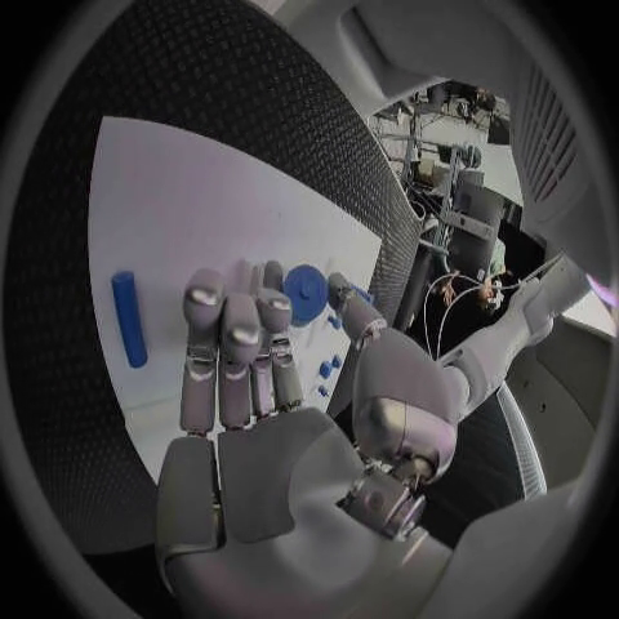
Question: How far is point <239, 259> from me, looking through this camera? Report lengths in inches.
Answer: 5.2 in

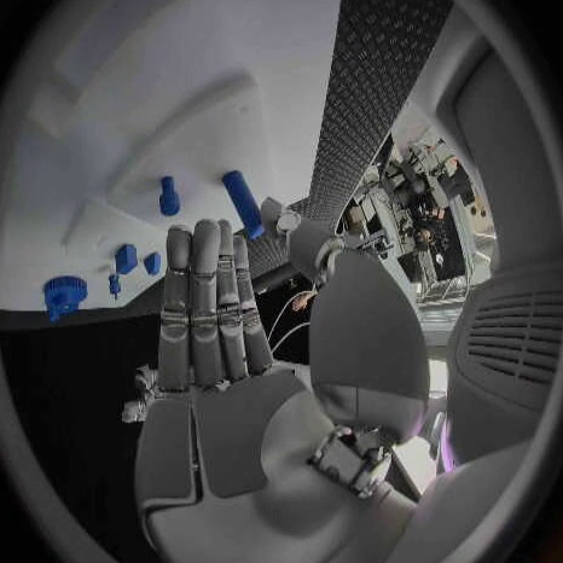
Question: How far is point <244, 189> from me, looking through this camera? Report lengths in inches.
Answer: 4.3 in

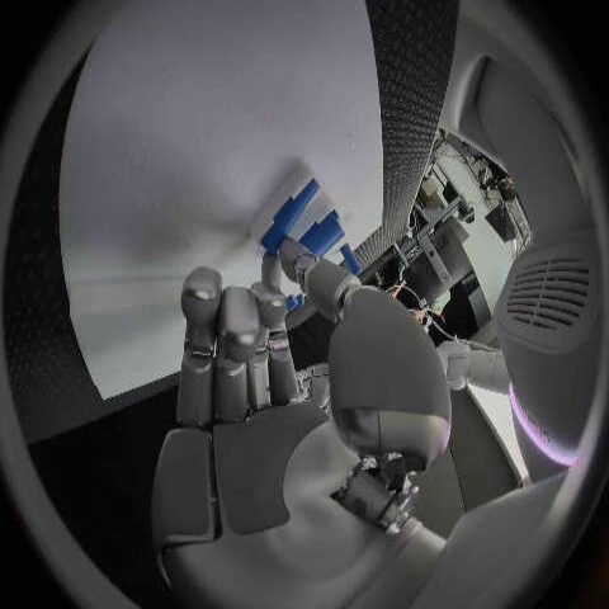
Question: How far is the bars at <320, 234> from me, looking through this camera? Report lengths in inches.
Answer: 5.4 in

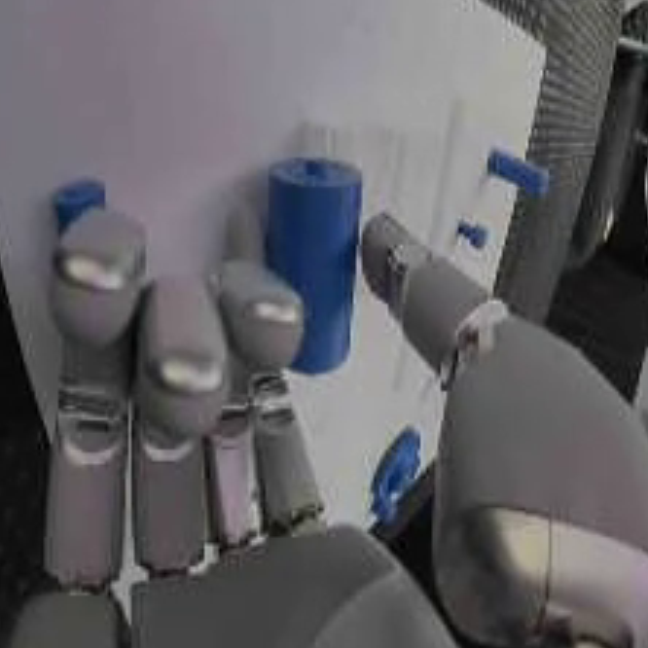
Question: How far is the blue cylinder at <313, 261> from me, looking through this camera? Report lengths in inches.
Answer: 5.4 in

